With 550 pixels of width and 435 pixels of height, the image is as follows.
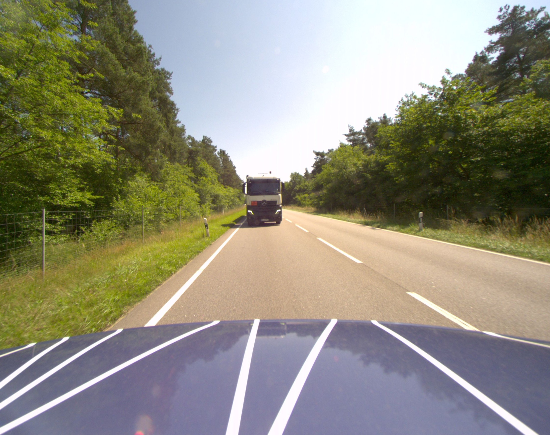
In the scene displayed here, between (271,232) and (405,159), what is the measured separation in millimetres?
12979

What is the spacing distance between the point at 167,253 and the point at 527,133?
17.2m

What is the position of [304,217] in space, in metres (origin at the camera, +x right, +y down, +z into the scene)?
(2.99, -0.06, 24.84)

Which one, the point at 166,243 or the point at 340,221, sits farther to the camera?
the point at 340,221

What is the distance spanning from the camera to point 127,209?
14312 mm

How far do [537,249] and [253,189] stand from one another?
13375 mm

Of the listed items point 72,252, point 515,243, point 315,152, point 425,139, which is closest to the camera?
point 72,252

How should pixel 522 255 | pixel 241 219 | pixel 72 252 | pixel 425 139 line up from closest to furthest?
pixel 522 255 < pixel 72 252 < pixel 425 139 < pixel 241 219

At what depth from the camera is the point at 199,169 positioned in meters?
39.8

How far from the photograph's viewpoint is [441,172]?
66.1 ft

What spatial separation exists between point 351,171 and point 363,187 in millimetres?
2398

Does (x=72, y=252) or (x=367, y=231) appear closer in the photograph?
(x=72, y=252)

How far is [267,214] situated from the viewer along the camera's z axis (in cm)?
1670

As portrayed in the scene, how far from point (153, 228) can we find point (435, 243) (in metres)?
15.0

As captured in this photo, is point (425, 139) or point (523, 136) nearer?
point (523, 136)

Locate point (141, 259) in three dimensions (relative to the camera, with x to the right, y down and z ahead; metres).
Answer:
(-4.27, 1.32, 7.01)

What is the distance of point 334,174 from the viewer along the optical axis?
33335 mm

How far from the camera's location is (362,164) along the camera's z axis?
95.3ft

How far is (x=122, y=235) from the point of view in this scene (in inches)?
487

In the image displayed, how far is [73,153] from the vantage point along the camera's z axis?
254 inches

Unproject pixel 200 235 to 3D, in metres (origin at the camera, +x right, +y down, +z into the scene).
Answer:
(-3.75, 0.90, 11.11)

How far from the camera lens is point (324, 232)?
12.8m

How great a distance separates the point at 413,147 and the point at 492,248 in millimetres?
10539
